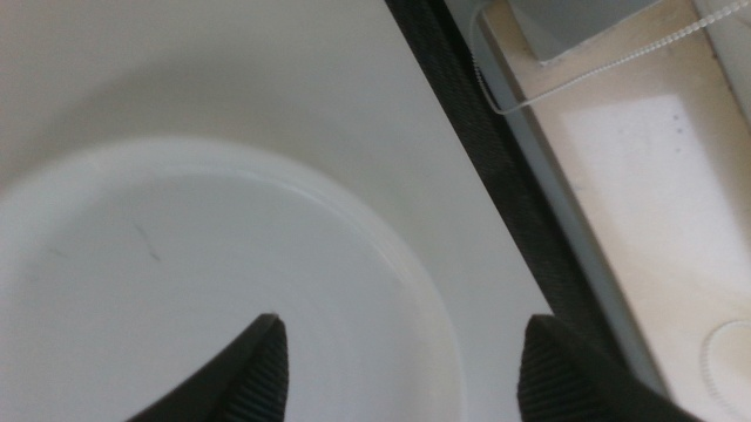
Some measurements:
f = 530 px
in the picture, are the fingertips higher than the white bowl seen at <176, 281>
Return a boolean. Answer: false
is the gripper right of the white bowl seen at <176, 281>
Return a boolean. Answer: true
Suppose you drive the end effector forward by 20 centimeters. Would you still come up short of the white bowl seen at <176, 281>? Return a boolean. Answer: false
